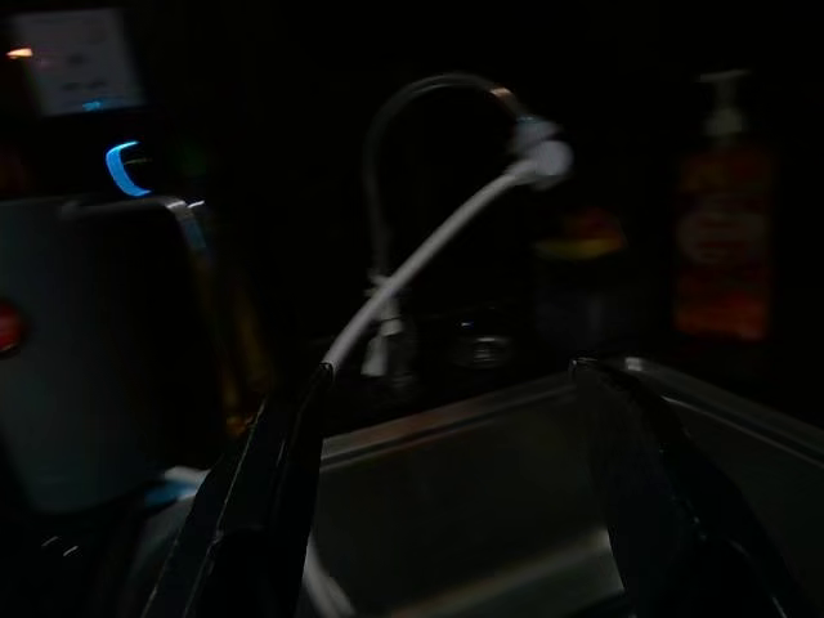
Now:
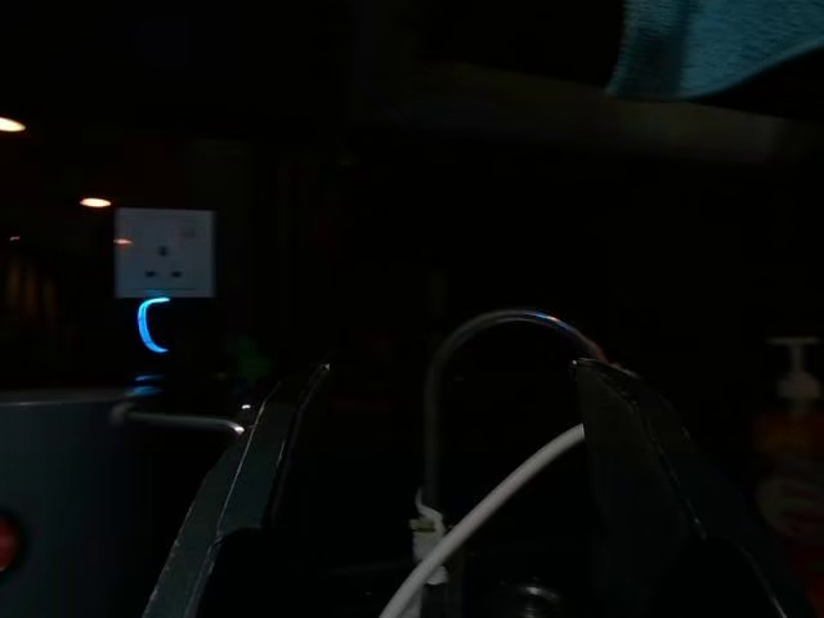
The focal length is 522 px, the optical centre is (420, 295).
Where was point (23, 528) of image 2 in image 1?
[19, 311]
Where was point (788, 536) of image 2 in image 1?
[701, 261]
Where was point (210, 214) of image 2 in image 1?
[115, 11]
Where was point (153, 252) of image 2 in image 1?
[67, 62]
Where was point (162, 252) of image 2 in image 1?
[77, 61]
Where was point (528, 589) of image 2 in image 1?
[481, 339]
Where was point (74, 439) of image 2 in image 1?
[36, 235]
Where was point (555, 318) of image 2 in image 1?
[481, 78]
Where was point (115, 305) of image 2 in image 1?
[49, 126]
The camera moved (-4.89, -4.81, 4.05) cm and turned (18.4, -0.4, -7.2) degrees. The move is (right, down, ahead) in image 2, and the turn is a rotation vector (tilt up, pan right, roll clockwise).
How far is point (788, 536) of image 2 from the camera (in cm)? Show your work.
Same point in image 1: (701, 261)
Lens distortion: small
With the camera's turn undone = (701, 261) rotated by (-18.4, 0.4, 7.2) degrees = (709, 470)
Disparity in x = 709 - 788 = -79 px
Pixels from centre = 709 - 420 = 289 px
Depth = (focal length * move right - pixels from centre * move ahead) / disparity = (522 * (-4.89) - 289 * 4.05) / (-79) = (-2552.58 - 1170.45) / (-79) = -3723.03 / (-79) = 47.1 cm
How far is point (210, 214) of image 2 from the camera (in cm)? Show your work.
Same point in image 1: (115, 11)
Lens distortion: small
With the camera's turn undone = (115, 11) rotated by (-18.4, 0.4, 7.2) degrees = (179, 172)
Disparity in y = 172 - 214 = -42 px
Pixels from centre = 172 - 295 = -123 px
Depth = (focal length * move down - pixels from centre * move ahead) / disparity = (522 * (-4.81) - (-123) * 4.05) / (-42) = (-2510.82 - (-498.15)) / (-42) = -2012.67 / (-42) = 47.9 cm
